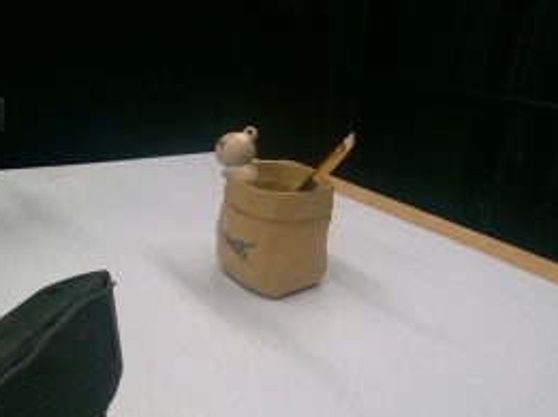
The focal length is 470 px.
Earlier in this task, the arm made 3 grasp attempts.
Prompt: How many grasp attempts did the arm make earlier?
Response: 3 grasp attempts

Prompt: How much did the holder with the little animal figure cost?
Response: Can't tell from the photo.

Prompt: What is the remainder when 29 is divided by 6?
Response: The remainder is 5, because 6 times 4 is 24 and 29 minus 24 is 5.

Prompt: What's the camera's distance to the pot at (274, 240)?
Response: 30.0 cm

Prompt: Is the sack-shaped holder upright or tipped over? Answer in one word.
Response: Upright

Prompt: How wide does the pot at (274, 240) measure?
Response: 7.5 cm

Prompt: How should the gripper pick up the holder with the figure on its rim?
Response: Grip it gently around the body, avoid the little figure, and keep it level so nothing falls out.

